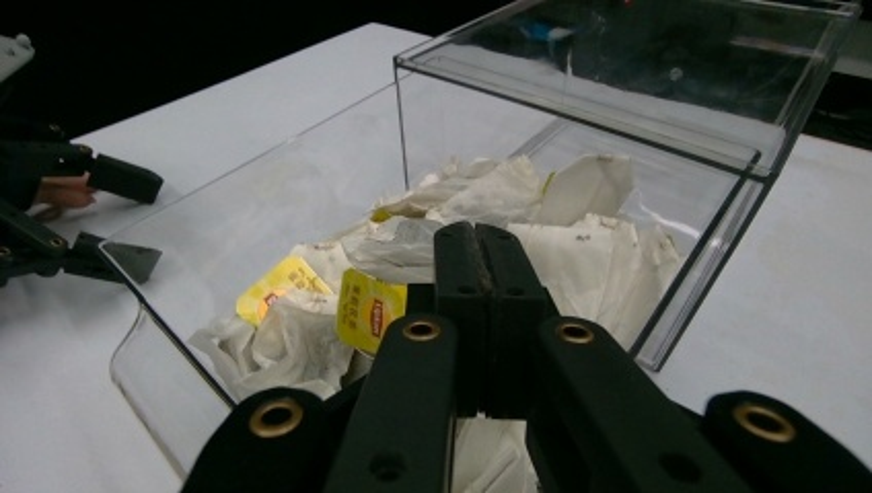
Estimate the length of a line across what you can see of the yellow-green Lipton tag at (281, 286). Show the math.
Physical size ≈ 3.2 cm
Edge pixels: (237, 306), (314, 272)
Size in the image = √((314 - 237)² + (306 - 272)²) = 84 px
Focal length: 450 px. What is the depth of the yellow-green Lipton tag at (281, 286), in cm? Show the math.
Distance = focal length × physical size / size in the image = 450 × 3.2 / 84 = 17.1 cm
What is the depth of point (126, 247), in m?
0.145
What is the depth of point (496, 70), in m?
0.259
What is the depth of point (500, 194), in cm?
20.0
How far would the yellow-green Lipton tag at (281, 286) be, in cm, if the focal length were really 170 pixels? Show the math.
Distance = focal length × physical size / size in the image = 170 × 3.2 / 84 = 6.5 cm
